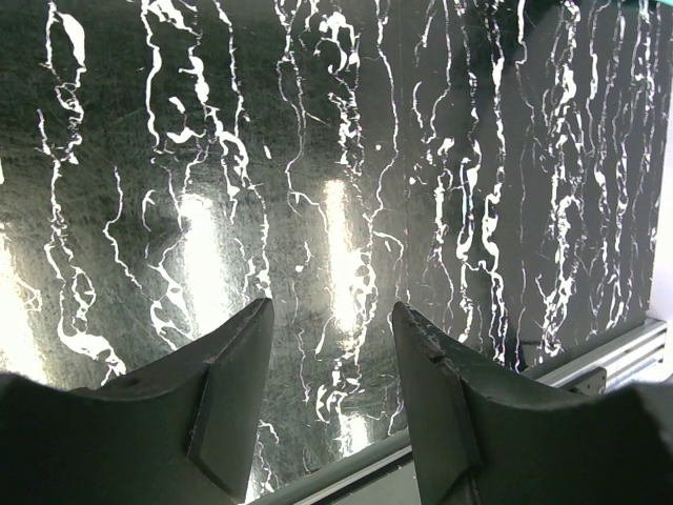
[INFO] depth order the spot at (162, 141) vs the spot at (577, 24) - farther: The spot at (577, 24).
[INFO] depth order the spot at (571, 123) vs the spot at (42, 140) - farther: The spot at (571, 123).
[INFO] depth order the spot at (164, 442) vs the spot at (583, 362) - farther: The spot at (583, 362).
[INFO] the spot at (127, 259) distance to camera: 27.2 centimeters.
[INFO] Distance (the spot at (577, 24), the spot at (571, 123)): 11.0 centimeters.
